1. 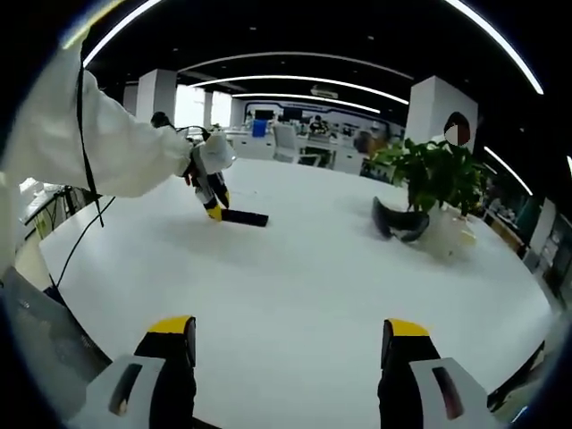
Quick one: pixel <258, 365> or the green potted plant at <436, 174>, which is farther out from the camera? The green potted plant at <436, 174>.
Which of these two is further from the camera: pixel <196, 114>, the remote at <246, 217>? Pixel <196, 114>.
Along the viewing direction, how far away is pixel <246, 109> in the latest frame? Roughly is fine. Approximately 435 centimeters.
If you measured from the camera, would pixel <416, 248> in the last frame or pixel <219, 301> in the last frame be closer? Pixel <219, 301> in the last frame.
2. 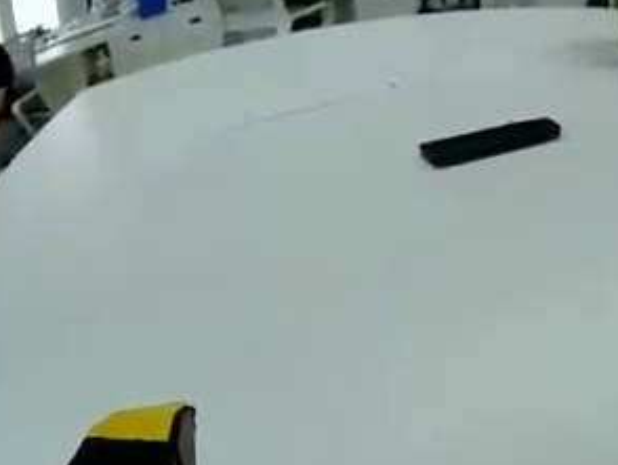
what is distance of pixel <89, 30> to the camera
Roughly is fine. Approximately 262 centimeters.
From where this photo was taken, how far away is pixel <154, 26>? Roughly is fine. Approximately 216 centimeters.
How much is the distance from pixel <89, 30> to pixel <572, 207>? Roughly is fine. Approximately 322 centimeters.
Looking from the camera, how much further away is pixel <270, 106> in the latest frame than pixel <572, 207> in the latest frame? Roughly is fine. Approximately 31 centimeters.
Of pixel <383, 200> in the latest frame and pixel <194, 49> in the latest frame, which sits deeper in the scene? Pixel <194, 49> in the latest frame.
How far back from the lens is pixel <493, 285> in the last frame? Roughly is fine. Approximately 26 centimeters.
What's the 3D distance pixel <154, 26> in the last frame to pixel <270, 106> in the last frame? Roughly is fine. Approximately 199 centimeters.
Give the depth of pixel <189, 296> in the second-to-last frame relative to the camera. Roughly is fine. Approximately 24 centimeters.
